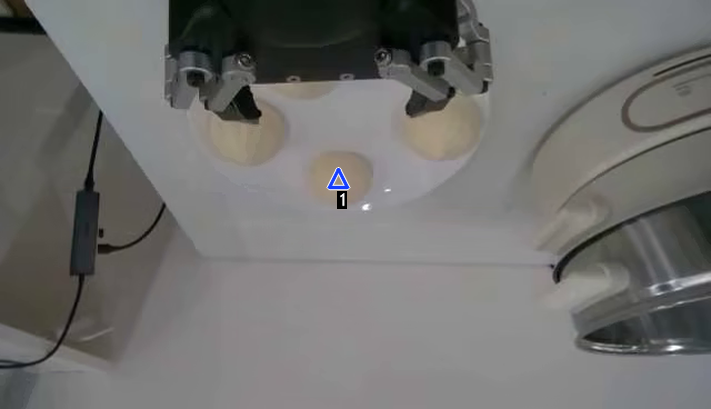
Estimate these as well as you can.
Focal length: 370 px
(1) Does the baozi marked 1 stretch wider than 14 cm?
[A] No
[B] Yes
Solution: A
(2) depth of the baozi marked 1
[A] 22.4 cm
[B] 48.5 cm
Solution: B
